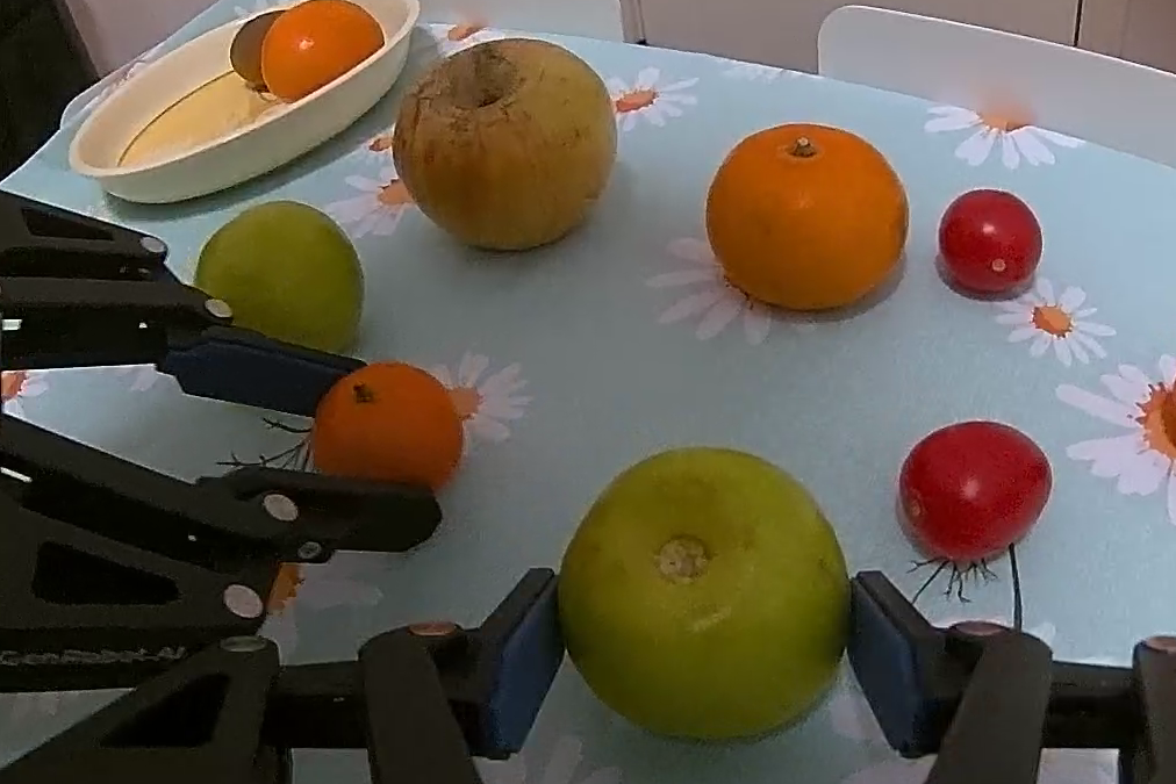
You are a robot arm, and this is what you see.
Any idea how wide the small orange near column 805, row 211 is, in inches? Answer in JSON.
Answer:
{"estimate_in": 2.2}
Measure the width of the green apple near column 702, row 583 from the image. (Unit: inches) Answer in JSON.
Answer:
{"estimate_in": 1.7}
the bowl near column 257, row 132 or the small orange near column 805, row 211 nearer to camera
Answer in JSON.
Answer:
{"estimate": "small orange"}
